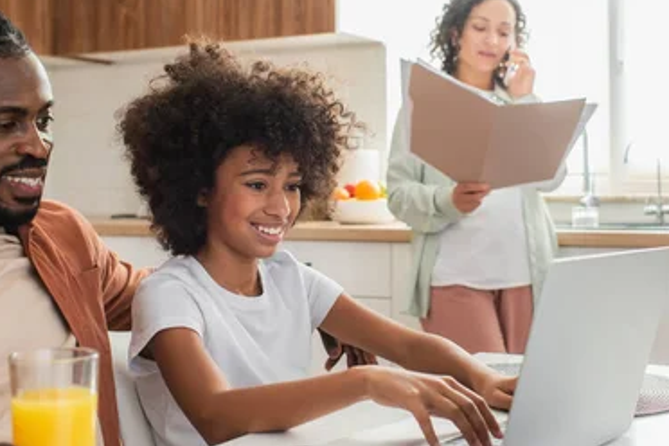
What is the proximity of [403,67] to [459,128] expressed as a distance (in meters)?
0.17

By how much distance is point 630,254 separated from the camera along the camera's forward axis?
0.90 m

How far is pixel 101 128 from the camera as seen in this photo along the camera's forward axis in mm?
3957

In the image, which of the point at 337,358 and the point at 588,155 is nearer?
the point at 337,358

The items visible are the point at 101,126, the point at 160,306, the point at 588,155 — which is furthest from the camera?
the point at 101,126

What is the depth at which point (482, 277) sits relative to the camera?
2482 millimetres

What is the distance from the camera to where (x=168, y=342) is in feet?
4.07

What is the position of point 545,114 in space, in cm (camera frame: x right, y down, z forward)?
(43, -22, 208)

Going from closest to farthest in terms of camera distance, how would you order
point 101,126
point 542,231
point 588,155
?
point 542,231, point 588,155, point 101,126

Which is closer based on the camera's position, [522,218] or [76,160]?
[522,218]

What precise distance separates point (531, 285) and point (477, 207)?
26 centimetres

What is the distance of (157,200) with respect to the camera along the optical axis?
60.7 inches

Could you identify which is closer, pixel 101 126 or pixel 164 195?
pixel 164 195

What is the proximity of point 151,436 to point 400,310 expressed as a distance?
1581 mm

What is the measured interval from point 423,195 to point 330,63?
1167 millimetres

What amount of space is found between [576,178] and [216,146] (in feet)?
6.83

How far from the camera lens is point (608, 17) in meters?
3.26

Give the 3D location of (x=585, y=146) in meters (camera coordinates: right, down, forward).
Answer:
(0.74, -0.23, 3.05)

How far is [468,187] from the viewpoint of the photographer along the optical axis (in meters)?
2.30

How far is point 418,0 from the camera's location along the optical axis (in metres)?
3.56

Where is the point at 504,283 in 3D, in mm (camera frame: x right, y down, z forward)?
(404, 143, 2463)

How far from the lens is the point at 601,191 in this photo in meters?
3.31

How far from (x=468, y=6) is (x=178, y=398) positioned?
1.70 metres
